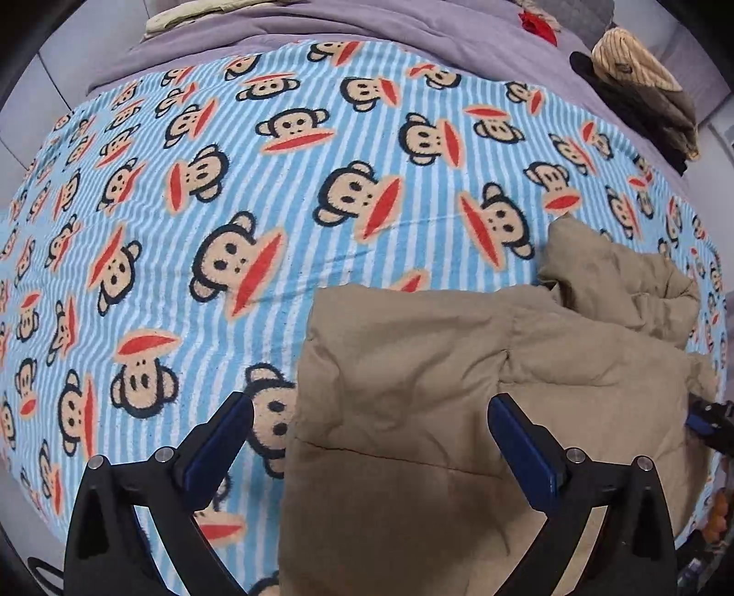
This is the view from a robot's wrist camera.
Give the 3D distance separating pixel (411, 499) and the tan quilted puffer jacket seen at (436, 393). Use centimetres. 5.6
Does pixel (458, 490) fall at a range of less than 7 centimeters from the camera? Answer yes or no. No.
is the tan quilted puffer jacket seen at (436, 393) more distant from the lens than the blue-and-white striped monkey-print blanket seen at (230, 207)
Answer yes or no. No.
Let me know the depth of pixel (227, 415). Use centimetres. 8.6
